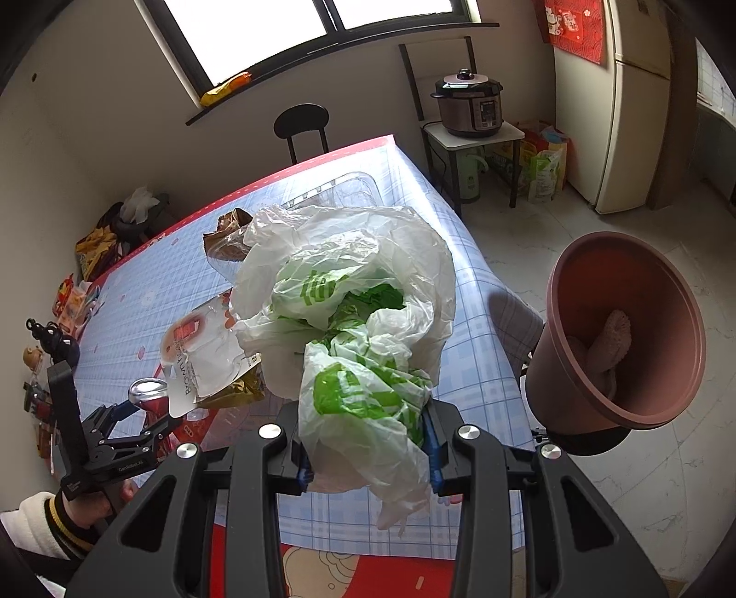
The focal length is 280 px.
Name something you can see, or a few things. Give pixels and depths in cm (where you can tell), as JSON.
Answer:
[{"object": "terracotta-coloured pot", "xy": [635, 331]}, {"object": "can", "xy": [149, 396], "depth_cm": 21.9}]

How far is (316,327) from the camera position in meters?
0.113

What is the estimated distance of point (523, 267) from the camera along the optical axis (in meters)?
1.084

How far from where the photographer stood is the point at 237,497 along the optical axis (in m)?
0.049

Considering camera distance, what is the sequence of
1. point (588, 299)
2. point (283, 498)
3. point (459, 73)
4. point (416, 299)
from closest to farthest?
point (416, 299), point (283, 498), point (588, 299), point (459, 73)

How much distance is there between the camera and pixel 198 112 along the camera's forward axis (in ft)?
3.070

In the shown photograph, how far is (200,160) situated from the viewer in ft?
3.728

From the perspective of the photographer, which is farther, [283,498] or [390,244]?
[283,498]

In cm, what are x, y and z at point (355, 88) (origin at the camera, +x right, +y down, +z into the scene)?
(-5.0, -101.9, 103.7)

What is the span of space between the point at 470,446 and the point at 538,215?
1505 millimetres

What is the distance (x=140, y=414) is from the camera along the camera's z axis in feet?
1.046

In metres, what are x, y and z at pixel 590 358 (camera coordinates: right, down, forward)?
(0.411, 0.096, 0.393)

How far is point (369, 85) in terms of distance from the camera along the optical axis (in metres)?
1.033

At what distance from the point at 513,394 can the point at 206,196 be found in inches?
65.03

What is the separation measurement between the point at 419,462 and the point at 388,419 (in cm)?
2.0

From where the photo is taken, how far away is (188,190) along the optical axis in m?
1.245

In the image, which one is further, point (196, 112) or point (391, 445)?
point (196, 112)

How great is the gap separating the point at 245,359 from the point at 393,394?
0.178m
